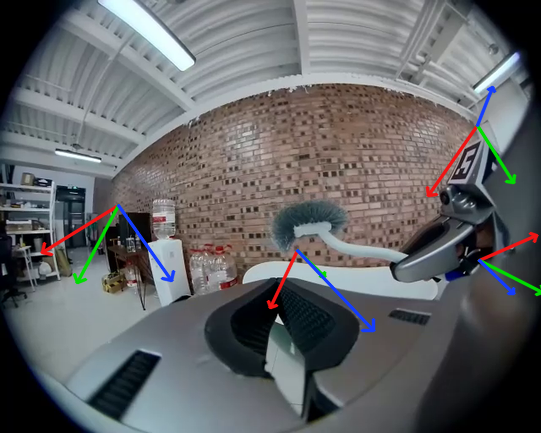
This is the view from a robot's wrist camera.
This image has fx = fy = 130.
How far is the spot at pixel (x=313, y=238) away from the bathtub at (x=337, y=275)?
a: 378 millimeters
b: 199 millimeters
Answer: a
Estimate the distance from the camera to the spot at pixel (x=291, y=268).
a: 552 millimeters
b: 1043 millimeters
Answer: b
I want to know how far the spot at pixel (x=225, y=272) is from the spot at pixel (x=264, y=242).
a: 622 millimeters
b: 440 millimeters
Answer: b
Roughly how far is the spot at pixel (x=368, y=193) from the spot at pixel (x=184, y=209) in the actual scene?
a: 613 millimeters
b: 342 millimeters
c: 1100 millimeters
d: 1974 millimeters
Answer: d
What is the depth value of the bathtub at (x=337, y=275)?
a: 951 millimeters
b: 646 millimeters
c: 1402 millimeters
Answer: a
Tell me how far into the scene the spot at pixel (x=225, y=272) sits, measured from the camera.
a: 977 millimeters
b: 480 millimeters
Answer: a
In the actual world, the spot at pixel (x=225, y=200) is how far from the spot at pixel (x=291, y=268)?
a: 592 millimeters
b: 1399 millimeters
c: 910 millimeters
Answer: c
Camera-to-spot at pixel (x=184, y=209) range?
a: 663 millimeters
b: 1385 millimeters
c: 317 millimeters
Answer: b
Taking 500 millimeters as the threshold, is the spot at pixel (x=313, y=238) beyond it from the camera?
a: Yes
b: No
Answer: a
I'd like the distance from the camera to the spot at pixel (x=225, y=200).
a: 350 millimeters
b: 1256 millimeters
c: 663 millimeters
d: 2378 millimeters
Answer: b
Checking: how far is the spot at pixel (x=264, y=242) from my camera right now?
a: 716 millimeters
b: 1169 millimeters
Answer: b
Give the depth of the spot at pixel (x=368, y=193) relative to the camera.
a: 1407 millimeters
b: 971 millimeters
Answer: b
